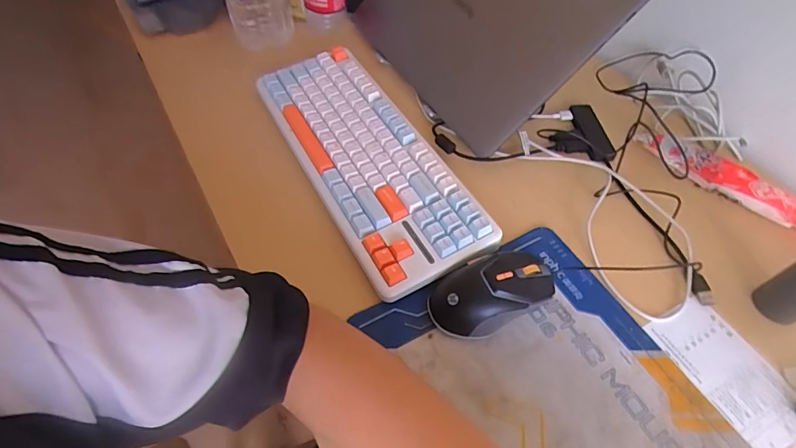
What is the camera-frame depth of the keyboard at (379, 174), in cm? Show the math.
Edges: (314, 57), (445, 273)
True size across the line of sight ≈ 28.7 cm
Size in the image = √((445 - 314)² + (273 - 57)²) = 253 px
Focal length ≈ 440 px
Depth = focal length × true size / size in the image = 440 × 28.7 / 253 = 49.9 cm
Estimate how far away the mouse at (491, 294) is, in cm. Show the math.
Edges: (433, 324), (542, 262)
True size across the line of sight ≈ 11.4 cm
Size in the image = √((542 - 433)² + (324 - 262)²) = 125 px
Depth = focal length × true size / size in the image = 440 × 11.4 / 125 = 40.1 cm
